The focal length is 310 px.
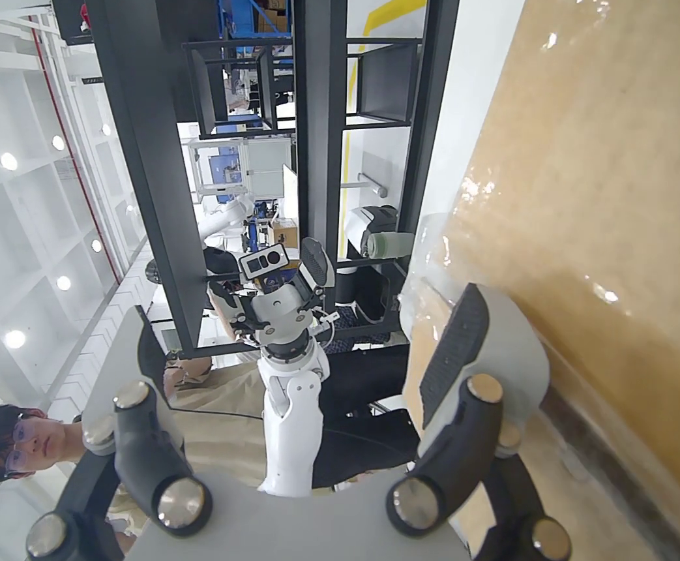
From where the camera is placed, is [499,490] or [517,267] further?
[517,267]

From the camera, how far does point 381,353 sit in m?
0.99

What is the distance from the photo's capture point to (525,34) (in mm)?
96

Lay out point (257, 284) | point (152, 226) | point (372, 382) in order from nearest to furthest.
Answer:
1. point (257, 284)
2. point (152, 226)
3. point (372, 382)

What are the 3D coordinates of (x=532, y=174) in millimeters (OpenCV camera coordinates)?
(59, -32, 100)

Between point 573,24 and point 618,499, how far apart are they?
12.7 cm

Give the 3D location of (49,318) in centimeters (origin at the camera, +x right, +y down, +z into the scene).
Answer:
(-386.0, 52.6, 377.0)

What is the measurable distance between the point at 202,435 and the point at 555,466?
2.967 feet

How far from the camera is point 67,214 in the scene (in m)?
4.04

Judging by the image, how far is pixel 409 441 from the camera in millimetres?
912

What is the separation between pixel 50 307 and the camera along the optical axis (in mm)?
3776

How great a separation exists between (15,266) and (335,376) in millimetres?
4566

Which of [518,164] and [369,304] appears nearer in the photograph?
[518,164]

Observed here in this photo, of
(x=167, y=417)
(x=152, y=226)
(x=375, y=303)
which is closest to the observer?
(x=167, y=417)

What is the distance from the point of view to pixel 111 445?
6.9cm

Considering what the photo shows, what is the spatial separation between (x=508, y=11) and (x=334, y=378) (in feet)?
2.74

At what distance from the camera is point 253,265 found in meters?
0.41

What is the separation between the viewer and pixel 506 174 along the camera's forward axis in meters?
0.11

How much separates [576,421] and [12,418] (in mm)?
1135

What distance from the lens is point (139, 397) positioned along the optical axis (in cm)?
7.2

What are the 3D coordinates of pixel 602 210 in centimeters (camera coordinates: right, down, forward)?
(6.7, -1.7, 8.2)

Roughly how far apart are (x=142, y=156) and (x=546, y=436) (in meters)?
0.58

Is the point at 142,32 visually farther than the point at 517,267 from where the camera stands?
Yes
